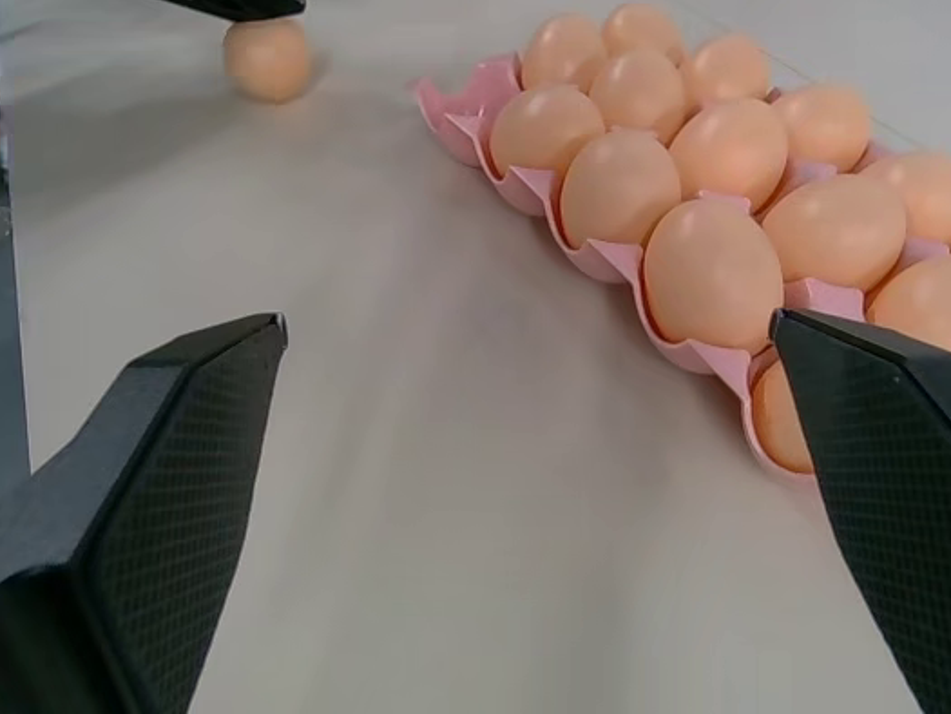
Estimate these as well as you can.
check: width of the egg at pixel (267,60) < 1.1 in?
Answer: nope
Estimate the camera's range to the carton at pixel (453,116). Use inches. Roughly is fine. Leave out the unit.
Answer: 11
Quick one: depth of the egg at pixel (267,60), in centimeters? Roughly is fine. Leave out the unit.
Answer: 33
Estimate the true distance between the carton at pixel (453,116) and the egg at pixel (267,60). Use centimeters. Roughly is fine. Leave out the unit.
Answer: 10
